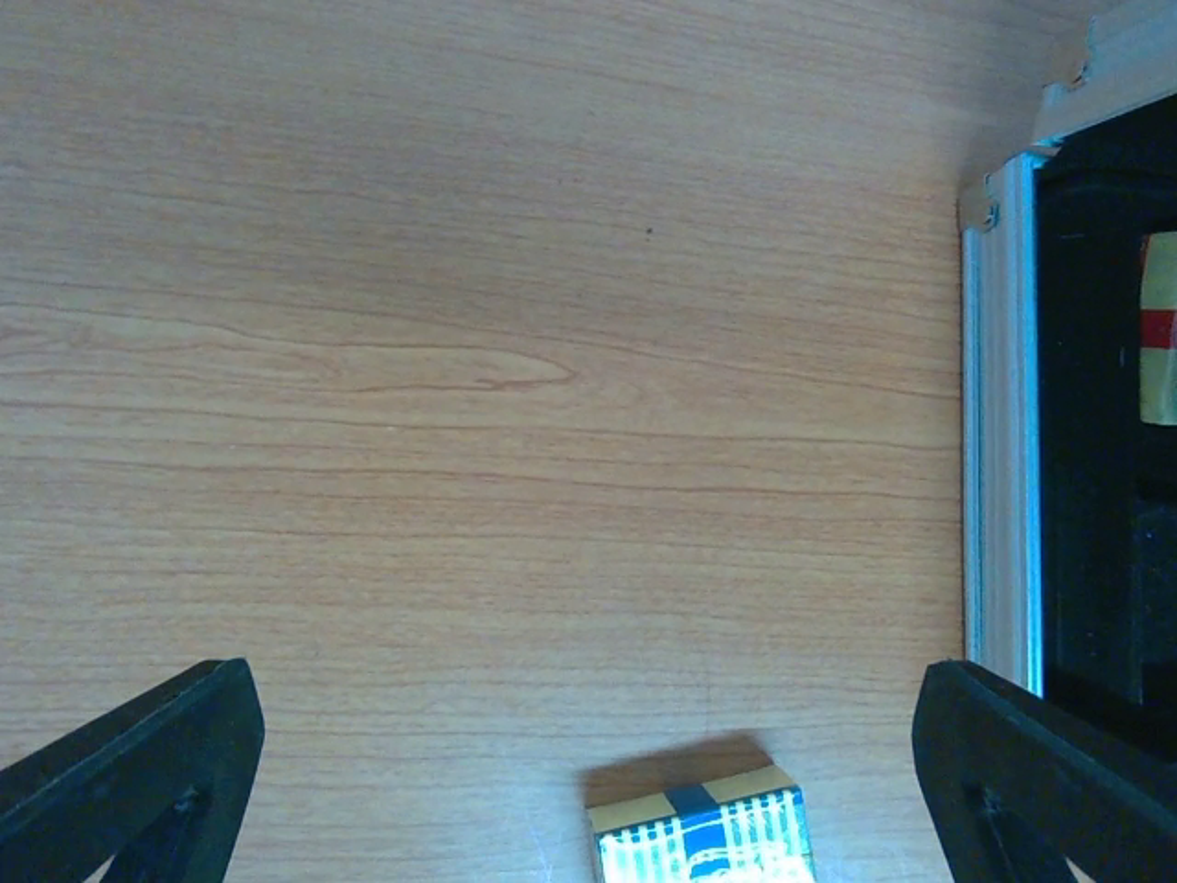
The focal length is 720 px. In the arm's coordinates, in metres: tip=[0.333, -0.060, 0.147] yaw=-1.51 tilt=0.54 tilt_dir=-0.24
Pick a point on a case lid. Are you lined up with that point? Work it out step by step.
Case lid: at (1117, 68)
Where the gripper would land: (511, 588)
Error right in the image ≈ 0.155 m
Error up in the image ≈ 0.143 m
Image right, in the arm's axes = (cos(yaw), sin(yaw)) = (cos(-1.51), sin(-1.51)) = (0.061, -0.998)
Image up, in the arm's axes = (-sin(yaw), cos(yaw)) = (0.998, 0.061)
Move = error right * image right + error up * image up = 0.155 * (0.061, -0.998) + 0.143 * (0.998, 0.061) = (0.152, -0.146) m
New position = tip + move = (0.333, -0.060) + (0.152, -0.146) = (0.485, -0.206) m
Length of the move = sqrt(0.152^2 + (-0.146)^2) = 0.211 m
Lined up (within 0.02 m)? 0.211 >= 0.02, so no
